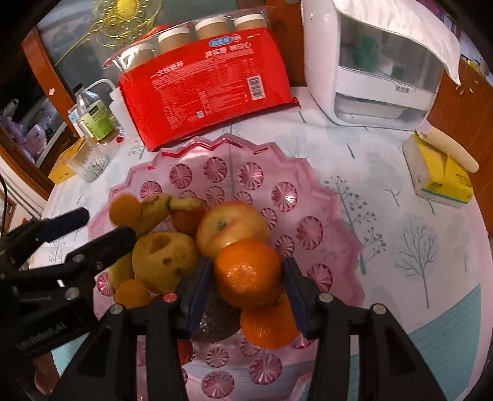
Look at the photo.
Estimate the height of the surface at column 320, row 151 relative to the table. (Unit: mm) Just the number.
0
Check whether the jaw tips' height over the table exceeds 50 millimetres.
yes
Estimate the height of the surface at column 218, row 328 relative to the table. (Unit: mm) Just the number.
46
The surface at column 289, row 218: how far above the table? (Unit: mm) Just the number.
35
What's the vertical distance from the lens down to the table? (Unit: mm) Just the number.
197
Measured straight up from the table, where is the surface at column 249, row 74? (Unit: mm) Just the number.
86
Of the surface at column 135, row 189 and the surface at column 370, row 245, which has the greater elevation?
surface at column 135, row 189
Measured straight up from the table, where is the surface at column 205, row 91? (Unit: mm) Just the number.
78
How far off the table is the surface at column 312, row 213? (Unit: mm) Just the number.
51
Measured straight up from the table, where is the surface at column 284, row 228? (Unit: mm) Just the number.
29
